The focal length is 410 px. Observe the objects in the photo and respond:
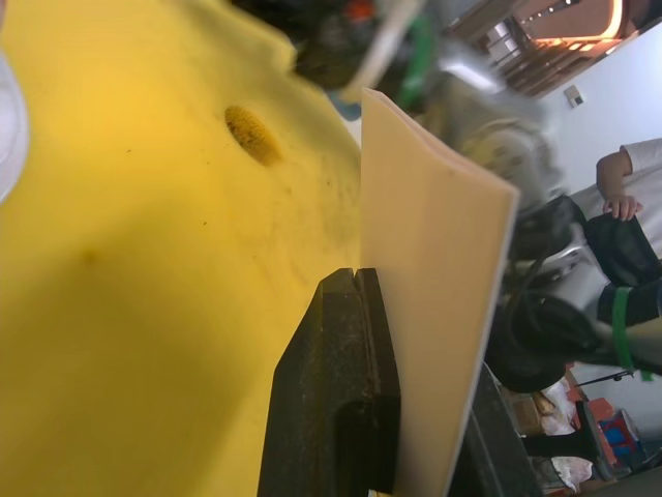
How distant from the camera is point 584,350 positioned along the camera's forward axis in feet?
1.079

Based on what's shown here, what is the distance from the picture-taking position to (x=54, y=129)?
5.36 inches

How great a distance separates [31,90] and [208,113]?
8.2 cm

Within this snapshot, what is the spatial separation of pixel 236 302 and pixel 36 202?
0.076 metres

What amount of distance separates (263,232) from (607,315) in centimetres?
30.1

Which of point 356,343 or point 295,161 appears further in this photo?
point 295,161

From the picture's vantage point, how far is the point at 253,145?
8.93 inches

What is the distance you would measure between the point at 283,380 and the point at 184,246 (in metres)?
0.108

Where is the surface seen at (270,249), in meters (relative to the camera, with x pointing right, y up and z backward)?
(-0.030, 0.000, -0.198)

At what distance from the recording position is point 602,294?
0.344 meters

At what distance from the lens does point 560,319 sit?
1.075 feet

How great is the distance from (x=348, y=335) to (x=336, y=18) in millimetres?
203

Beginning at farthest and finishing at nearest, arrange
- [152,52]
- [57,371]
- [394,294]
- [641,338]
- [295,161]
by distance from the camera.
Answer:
[641,338]
[295,161]
[152,52]
[57,371]
[394,294]

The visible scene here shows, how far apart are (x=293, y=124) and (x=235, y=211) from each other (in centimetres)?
10.9

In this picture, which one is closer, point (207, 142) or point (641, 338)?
point (207, 142)

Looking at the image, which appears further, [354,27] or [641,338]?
[641,338]

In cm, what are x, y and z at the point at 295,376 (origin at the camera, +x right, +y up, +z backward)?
(-0.6, -2.0, -6.3)

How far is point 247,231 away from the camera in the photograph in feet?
0.624

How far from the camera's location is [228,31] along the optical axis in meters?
0.262

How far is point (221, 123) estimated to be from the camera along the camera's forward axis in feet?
0.697

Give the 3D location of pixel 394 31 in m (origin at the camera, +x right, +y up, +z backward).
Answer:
(0.034, 0.117, -0.218)

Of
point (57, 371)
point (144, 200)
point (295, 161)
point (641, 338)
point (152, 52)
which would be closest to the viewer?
point (57, 371)

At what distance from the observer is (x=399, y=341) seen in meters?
0.061
